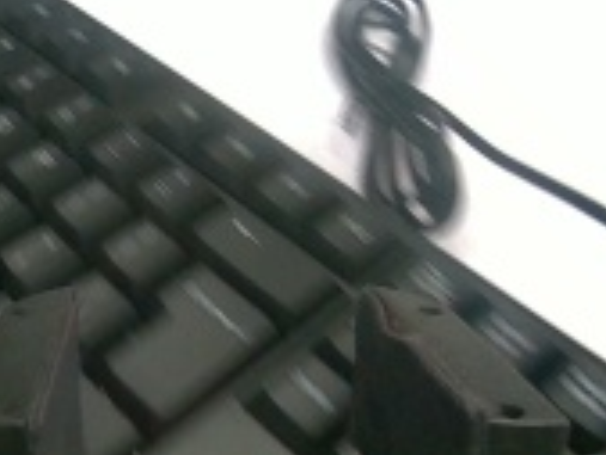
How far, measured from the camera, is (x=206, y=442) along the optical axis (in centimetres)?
14.9

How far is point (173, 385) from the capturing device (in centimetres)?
15.2

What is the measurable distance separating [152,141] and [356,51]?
9.2 centimetres

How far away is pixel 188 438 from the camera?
149 millimetres

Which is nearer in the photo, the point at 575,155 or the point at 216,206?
the point at 216,206

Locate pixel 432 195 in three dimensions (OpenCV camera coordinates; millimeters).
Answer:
(32, -8, 211)

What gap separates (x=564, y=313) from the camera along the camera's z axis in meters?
0.213

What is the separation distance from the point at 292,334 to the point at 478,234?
0.263 feet

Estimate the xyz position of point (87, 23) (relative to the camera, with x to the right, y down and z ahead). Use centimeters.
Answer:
(-6.6, -6.2, 23.7)

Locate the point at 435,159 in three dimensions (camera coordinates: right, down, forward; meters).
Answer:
(0.033, -0.017, 0.213)

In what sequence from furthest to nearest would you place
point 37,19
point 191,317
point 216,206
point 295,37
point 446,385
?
1. point 295,37
2. point 37,19
3. point 216,206
4. point 191,317
5. point 446,385

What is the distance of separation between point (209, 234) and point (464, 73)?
13.7cm

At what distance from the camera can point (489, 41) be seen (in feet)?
0.983

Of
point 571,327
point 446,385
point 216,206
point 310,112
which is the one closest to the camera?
point 446,385

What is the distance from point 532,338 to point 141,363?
0.270 ft

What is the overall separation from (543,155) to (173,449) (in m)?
0.160

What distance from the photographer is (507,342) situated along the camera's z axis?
6.77 inches

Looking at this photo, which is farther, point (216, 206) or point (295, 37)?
point (295, 37)

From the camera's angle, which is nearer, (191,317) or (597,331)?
(191,317)

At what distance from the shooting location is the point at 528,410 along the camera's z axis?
77 millimetres

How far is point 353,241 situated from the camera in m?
0.186

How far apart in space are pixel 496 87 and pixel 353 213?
0.109m

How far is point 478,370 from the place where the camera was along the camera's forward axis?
0.084 m
